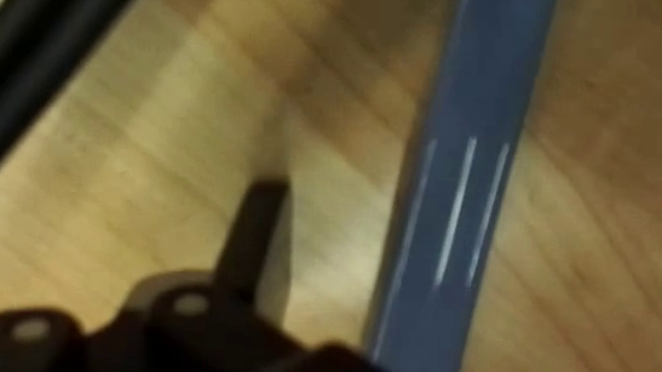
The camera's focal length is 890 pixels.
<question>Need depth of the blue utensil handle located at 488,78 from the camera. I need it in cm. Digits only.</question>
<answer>14.4</answer>
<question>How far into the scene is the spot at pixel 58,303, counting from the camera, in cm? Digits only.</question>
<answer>16.8</answer>
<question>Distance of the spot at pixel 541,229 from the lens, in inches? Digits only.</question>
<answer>6.3</answer>
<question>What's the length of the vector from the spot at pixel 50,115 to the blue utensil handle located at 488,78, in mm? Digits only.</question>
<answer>75</answer>
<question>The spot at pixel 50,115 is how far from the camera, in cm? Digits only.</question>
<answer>15.3</answer>
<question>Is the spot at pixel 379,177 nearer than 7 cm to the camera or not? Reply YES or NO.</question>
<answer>NO</answer>
